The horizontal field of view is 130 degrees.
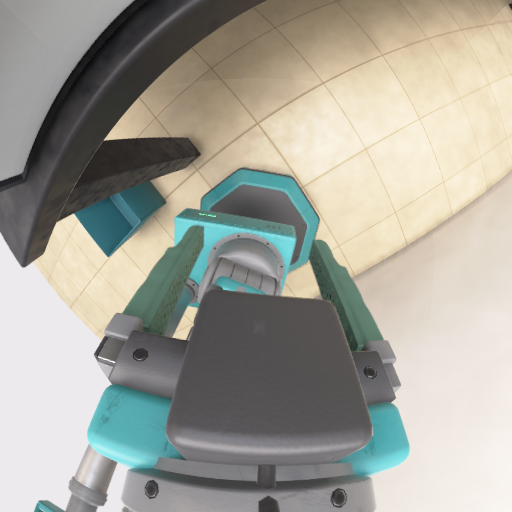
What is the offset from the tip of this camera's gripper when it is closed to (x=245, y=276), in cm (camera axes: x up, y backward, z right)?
(-4.8, -25.0, -2.1)

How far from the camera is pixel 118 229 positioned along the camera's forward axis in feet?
3.13

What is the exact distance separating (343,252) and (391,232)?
0.26 m

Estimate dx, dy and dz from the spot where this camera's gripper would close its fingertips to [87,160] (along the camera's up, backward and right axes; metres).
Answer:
(0.100, -0.025, -0.196)

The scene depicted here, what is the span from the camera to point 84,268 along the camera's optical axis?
4.043 ft

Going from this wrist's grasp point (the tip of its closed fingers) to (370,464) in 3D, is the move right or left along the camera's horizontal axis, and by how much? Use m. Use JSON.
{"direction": "right", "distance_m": 0.025}

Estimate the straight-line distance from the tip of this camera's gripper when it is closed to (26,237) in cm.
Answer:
31.9

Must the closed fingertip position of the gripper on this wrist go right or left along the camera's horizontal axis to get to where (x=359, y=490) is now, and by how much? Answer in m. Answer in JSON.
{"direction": "right", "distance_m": 0.018}

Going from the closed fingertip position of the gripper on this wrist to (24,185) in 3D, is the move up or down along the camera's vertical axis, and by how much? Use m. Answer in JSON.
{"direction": "up", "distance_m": 0.075}

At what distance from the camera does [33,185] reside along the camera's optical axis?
16.0cm

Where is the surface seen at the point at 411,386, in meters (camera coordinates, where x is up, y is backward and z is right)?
(-0.389, -0.483, 0.463)

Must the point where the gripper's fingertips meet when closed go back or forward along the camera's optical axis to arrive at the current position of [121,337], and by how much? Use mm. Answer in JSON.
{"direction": "back", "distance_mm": 103}

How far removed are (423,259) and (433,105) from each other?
713 millimetres

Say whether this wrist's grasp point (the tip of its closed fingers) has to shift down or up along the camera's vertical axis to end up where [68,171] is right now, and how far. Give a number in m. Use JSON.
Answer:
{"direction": "up", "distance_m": 0.083}

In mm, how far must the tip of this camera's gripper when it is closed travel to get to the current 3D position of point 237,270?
259

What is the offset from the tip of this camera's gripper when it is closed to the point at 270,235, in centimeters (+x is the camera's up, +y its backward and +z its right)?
(3.4, -31.6, 3.0)

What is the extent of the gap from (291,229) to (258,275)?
155mm

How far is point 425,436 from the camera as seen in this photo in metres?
0.33

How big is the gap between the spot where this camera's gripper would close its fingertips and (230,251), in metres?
0.28

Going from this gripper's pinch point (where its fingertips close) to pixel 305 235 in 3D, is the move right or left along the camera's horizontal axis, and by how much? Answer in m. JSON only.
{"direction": "right", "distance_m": 0.182}
